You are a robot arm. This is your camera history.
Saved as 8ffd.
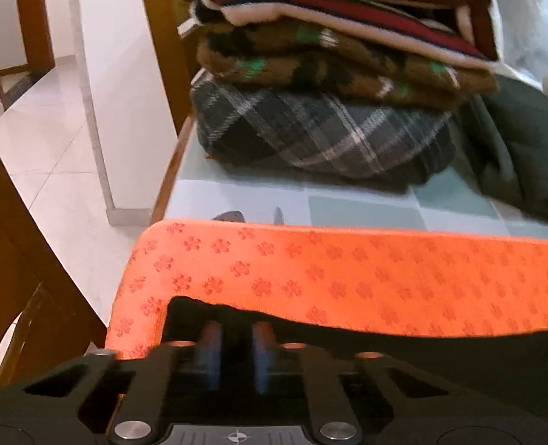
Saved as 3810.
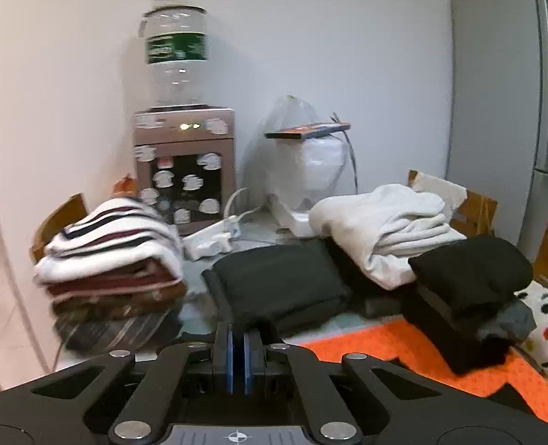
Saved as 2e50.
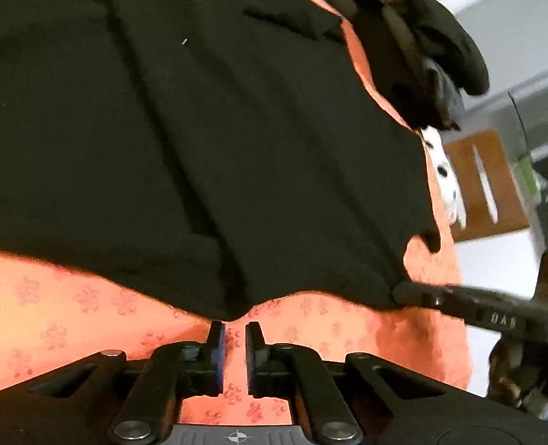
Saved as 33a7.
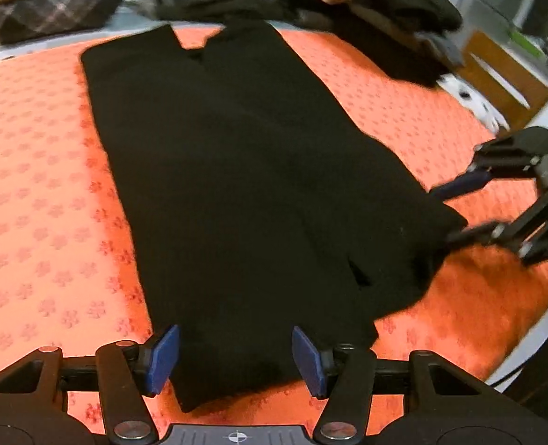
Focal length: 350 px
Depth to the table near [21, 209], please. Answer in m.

The distance between the camera and the table near [21, 209] comes out to 0.209 meters.

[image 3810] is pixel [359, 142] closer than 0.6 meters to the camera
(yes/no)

no

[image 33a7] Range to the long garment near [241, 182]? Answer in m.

The range from the camera to the long garment near [241, 182] is 0.241 meters.

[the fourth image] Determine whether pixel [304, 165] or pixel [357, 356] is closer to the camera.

For pixel [304, 165] versus pixel [357, 356], closer to the camera is pixel [357, 356].

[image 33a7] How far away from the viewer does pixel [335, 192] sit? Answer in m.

The camera is separated from pixel [335, 192] by 0.280 meters.

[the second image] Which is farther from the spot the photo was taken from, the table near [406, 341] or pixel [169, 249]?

Measured from the camera, the farther of the table near [406, 341] and pixel [169, 249] is the table near [406, 341].

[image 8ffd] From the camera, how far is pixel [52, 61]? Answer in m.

Pixel [52, 61] lies at roughly 2.483 meters from the camera.

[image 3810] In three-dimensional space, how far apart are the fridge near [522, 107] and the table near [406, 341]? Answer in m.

The vector from the fridge near [522, 107] to the table near [406, 341] has a length of 1.091 meters.

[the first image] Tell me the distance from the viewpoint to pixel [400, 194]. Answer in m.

In camera coordinates, pixel [400, 194] has a depth of 0.281 meters.

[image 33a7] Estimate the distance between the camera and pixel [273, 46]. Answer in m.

Pixel [273, 46] has a depth from the camera of 0.399 meters.

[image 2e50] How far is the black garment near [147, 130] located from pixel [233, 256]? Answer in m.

The segment joining the black garment near [147, 130] and pixel [233, 256] has a length of 0.083 meters.

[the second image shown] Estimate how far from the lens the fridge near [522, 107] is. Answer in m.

Seen from the camera, the fridge near [522, 107] lies at a depth of 1.043 meters.

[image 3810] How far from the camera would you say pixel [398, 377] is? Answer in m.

The image puts pixel [398, 377] at a depth of 0.082 meters.

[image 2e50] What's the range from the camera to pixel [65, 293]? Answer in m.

The distance from the camera to pixel [65, 293] is 0.124 meters.

